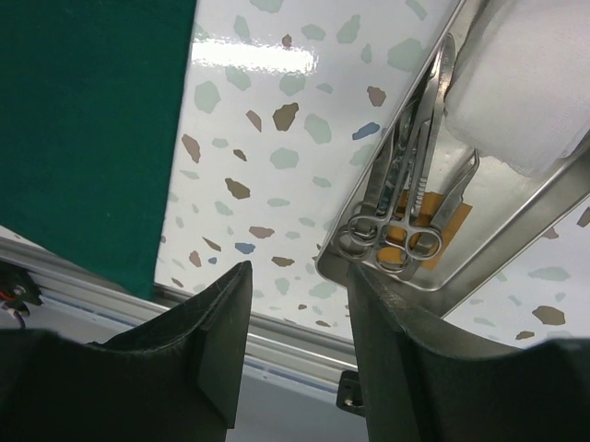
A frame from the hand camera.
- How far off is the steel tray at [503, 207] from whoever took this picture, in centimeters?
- It's about 19.7 cm away.
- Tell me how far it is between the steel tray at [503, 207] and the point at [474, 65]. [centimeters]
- That's roughly 8.6 cm.
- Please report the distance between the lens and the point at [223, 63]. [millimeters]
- Approximately 196 mm.
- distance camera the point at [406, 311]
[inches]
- It's 3.6 in away.
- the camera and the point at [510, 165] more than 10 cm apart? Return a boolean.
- true
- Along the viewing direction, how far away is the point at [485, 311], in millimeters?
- That's 250 mm.
